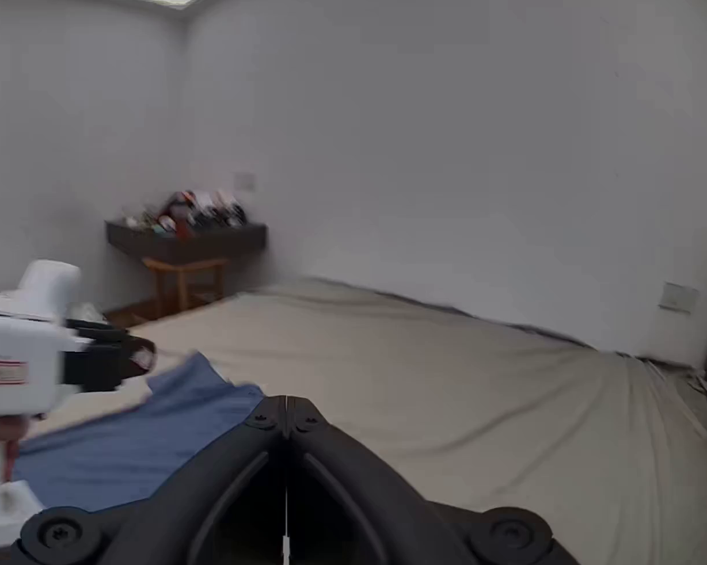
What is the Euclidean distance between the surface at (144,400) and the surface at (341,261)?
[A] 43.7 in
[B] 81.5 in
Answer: A
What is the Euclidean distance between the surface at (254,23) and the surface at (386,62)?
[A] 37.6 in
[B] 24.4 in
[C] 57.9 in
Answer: A
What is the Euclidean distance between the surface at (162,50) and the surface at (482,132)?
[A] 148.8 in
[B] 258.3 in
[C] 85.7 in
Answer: C
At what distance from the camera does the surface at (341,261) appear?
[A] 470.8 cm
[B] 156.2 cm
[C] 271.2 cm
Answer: B
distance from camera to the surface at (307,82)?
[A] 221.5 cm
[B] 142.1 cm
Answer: B
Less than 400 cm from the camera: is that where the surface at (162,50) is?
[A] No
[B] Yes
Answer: B
